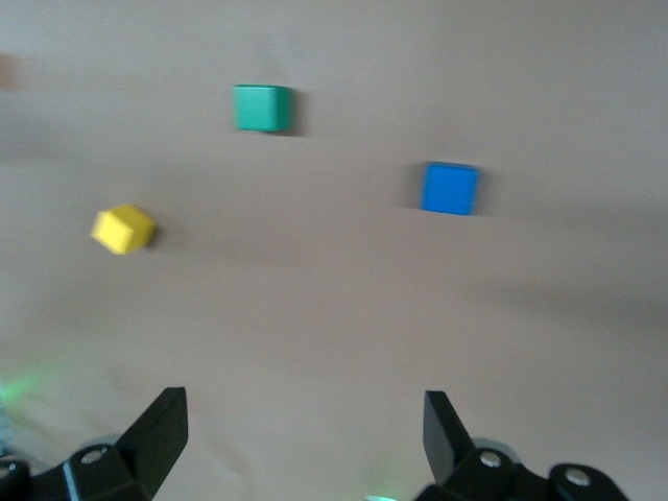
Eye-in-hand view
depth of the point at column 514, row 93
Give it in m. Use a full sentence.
Relative to the camera, the point at column 514, row 93 sits at a depth of 0.423 m.
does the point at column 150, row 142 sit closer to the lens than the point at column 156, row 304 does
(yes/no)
Yes.
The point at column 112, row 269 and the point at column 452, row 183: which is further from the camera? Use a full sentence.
From the camera's viewpoint, the farther of the point at column 112, row 269 and the point at column 452, row 183 is the point at column 112, row 269.
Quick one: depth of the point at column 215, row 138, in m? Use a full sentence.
From where the picture was taken, the point at column 215, row 138 is about 0.537 m away.
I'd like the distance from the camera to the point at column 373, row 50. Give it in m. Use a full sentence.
The camera is separated from the point at column 373, row 50 by 0.448 m.
